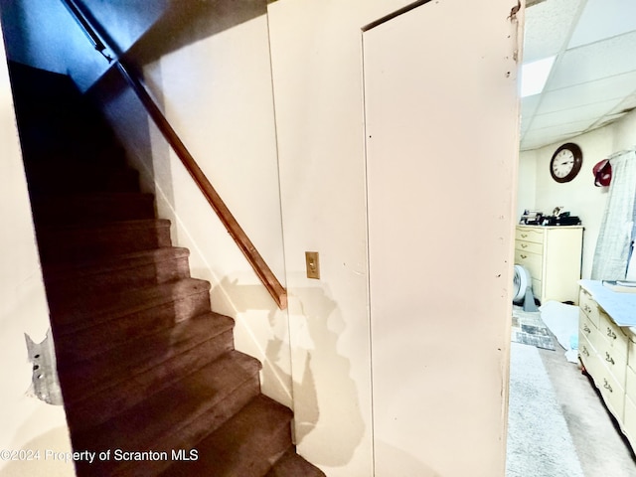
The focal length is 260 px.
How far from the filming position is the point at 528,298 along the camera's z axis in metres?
3.70

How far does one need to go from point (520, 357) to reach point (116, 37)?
4474mm

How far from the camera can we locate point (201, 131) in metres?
1.55

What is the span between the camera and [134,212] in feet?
6.10

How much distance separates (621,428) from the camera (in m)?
1.71

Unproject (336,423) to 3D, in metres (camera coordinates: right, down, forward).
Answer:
(0.09, 0.86, 1.21)

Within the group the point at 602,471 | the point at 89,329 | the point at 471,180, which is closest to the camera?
the point at 471,180

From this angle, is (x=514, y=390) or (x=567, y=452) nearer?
(x=567, y=452)

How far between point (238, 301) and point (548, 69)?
8.35 ft

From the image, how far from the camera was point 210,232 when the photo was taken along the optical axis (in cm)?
165

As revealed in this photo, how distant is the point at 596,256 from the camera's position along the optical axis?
3.05m

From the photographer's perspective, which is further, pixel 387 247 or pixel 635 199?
pixel 635 199

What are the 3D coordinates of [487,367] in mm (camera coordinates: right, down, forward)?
(531, 403, 818)

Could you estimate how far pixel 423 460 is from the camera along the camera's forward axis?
3.23 feet

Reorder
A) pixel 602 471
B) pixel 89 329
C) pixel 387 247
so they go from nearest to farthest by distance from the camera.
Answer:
pixel 387 247 → pixel 89 329 → pixel 602 471

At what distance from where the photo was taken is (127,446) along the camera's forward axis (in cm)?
102

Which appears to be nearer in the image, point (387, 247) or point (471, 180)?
point (471, 180)

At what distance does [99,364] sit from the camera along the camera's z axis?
1.19 meters

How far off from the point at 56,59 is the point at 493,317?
388 centimetres

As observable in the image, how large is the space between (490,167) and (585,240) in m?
4.04

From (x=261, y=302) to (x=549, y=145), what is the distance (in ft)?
16.3

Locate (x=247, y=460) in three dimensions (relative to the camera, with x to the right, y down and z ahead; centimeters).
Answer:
(-31, 99, 117)

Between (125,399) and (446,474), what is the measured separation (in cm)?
134
